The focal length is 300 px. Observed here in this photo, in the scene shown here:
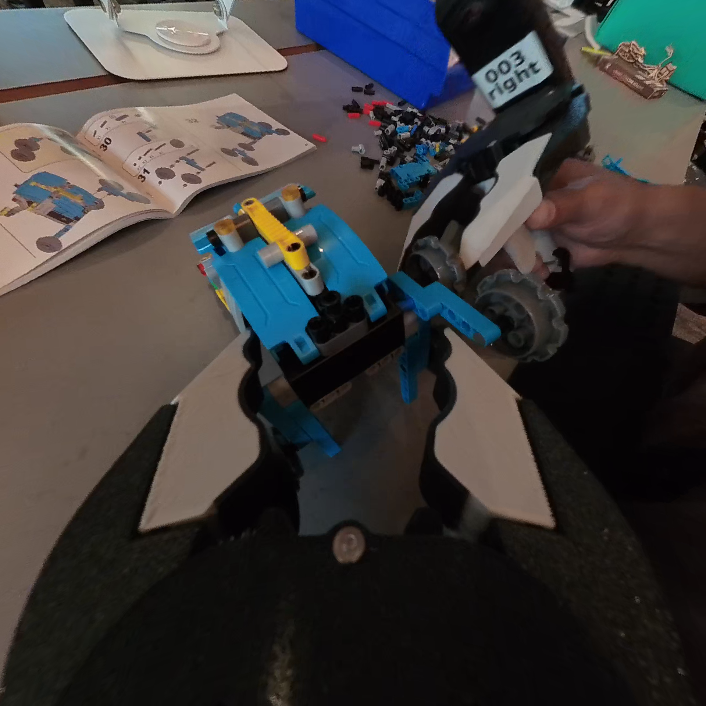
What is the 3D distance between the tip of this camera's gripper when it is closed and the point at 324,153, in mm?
284

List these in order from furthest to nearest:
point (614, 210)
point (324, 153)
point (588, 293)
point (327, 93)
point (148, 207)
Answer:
1. point (327, 93)
2. point (324, 153)
3. point (588, 293)
4. point (148, 207)
5. point (614, 210)

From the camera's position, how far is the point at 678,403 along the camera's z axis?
0.700 feet

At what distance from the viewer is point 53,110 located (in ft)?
0.908

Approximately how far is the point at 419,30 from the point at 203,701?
1.891 ft

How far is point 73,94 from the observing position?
0.294 meters

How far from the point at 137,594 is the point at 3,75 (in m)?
0.489

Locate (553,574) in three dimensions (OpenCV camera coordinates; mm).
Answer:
(35, 39, 52)

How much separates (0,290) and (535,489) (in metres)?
0.298

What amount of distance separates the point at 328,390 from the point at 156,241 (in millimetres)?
206

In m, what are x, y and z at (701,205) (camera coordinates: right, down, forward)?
(0.250, -0.106, 0.212)

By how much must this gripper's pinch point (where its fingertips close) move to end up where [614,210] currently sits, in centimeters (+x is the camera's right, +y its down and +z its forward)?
(17.4, -8.1, 4.4)

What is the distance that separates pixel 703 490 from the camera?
6.72 inches

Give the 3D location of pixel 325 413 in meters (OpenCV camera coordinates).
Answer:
(-0.018, 0.040, 0.197)

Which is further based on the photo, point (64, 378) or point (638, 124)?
point (638, 124)

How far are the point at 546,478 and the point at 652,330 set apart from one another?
31.7 cm

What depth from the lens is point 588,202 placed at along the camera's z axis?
0.190 metres

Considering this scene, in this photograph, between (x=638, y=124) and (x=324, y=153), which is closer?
(x=324, y=153)

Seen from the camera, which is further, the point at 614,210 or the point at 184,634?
the point at 614,210

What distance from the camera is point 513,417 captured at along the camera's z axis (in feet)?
0.272

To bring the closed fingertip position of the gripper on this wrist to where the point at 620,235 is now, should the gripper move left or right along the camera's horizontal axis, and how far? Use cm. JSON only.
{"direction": "right", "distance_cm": 19.1}

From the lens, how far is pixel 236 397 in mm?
89

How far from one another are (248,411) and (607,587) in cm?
8.5

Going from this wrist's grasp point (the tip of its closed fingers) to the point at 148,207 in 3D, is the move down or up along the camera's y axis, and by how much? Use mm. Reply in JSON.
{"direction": "up", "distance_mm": 98}

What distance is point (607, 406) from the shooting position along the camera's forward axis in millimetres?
222

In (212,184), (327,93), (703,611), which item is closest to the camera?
(703,611)

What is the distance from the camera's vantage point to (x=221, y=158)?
28.3 cm
